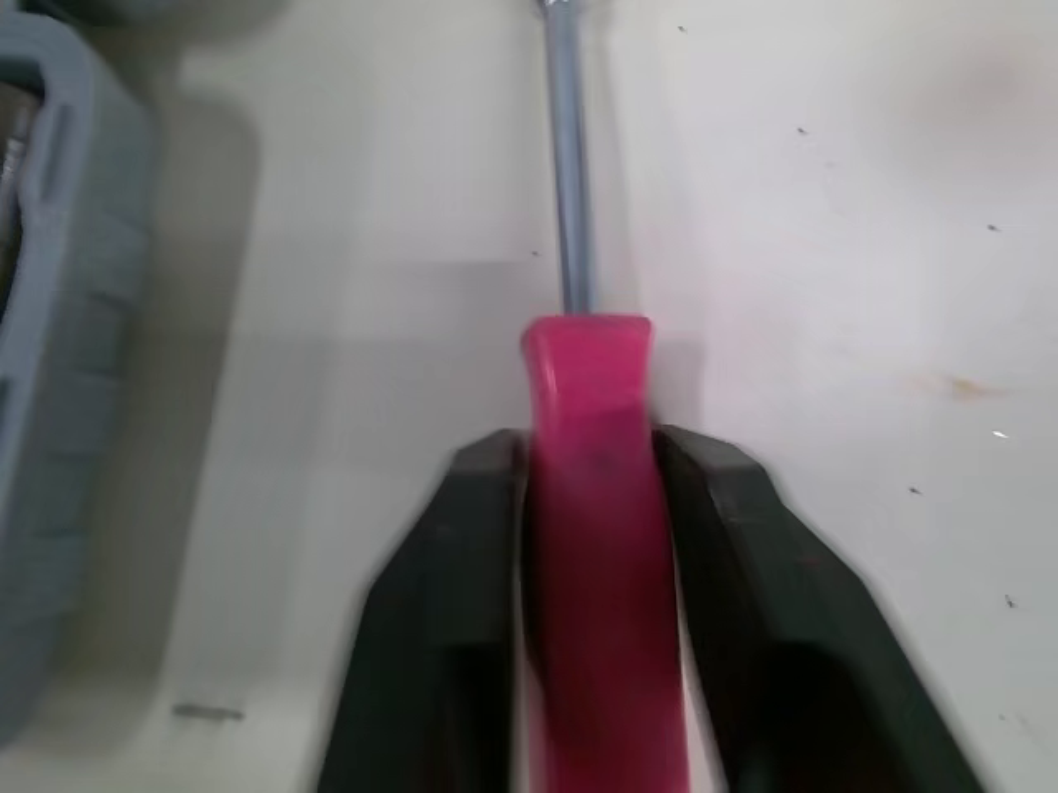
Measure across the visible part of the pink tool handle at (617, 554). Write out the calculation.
True span ≈ 1.8 cm
Edges: (534, 560), (669, 551)
Span in pixels = √((669 - 534)² + (560 - 551)²) = 135 px
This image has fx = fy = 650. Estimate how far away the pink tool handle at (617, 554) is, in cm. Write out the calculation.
Distance from the camera = focal length · true span / span in pixels = 650 · 1.8 / 135 = 8.7 cm
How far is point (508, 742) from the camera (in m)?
0.064
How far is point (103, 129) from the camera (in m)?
0.095
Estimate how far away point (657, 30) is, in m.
0.114
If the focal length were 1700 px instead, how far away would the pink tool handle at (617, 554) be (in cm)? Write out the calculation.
Distance from the camera = focal length · true span / span in pixels = 1700 · 1.8 / 135 = 22.7 cm
